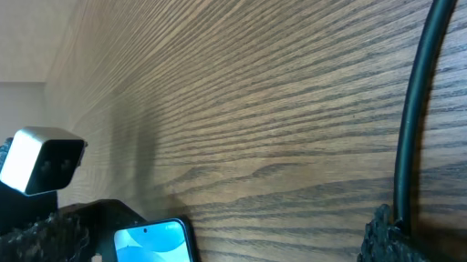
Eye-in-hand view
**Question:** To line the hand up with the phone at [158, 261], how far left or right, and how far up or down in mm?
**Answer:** left 50, down 119

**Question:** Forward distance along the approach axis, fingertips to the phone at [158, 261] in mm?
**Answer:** 89

